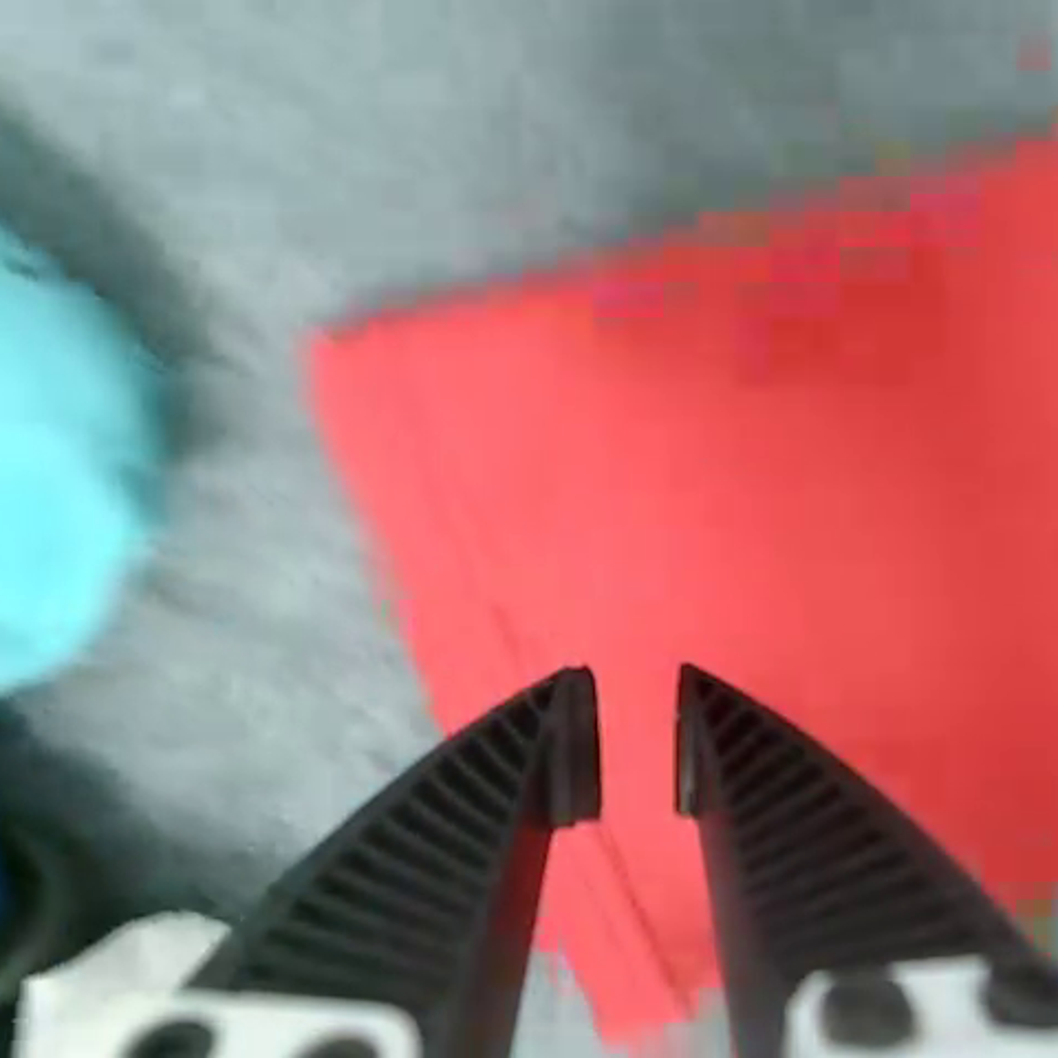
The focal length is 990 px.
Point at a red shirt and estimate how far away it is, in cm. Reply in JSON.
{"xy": [951, 441], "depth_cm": 19.1}
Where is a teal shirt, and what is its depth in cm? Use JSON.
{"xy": [36, 488], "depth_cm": 16.5}
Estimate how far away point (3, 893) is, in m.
0.194
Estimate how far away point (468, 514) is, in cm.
19.7
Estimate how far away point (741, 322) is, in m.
0.186
